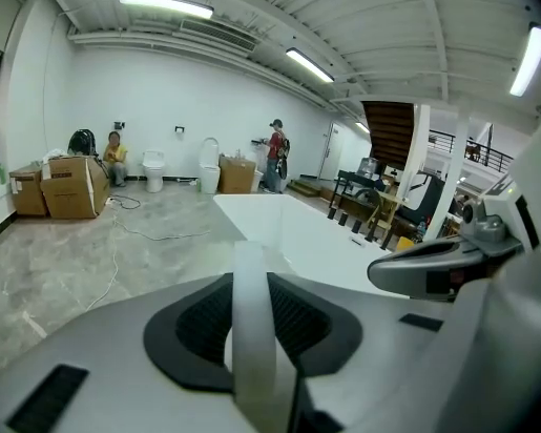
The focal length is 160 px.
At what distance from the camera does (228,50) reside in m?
1.765

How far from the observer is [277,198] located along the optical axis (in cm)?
130.3

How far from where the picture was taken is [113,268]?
778mm

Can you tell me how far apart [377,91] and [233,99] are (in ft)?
10.142

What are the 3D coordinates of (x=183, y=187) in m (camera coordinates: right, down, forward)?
(-1.539, -0.494, 2.502)

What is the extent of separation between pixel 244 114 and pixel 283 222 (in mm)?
2758

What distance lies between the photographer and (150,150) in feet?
6.617

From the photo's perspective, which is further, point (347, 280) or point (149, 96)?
point (149, 96)

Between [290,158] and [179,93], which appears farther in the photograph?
[290,158]

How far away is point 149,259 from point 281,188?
2.765 metres

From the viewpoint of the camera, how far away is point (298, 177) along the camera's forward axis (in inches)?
182.47

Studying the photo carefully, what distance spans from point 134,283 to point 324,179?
566.0 centimetres

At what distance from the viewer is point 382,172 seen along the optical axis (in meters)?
3.805

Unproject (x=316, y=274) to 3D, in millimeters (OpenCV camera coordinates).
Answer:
(337, 423, 1129)

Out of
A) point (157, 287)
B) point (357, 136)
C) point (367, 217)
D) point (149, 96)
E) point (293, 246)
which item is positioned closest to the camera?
point (157, 287)

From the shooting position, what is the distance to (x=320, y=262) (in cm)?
110.5

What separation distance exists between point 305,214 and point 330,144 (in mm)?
4710

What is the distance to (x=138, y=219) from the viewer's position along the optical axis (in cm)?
134.3

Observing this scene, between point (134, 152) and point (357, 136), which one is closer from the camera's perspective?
point (134, 152)

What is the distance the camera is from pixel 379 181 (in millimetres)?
2533

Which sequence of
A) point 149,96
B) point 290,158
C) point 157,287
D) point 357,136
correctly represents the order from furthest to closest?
point 357,136 > point 290,158 > point 149,96 > point 157,287

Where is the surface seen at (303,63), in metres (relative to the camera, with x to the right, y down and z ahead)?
(0.623, -2.425, 1.884)

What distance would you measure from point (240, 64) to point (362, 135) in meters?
5.838
